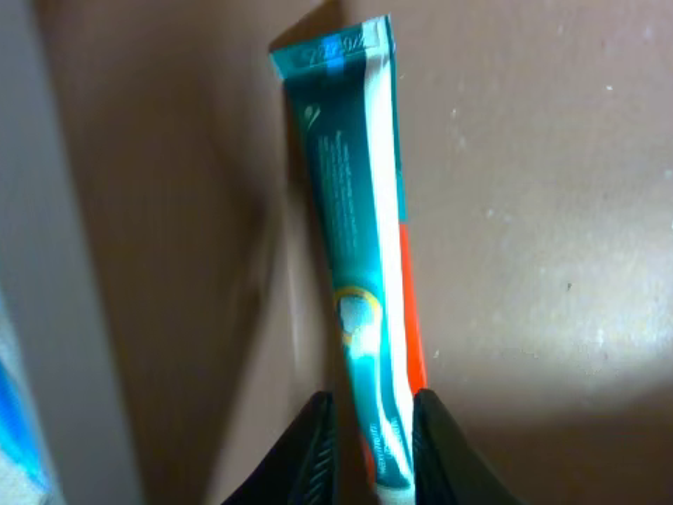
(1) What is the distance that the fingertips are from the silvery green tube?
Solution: 67 mm
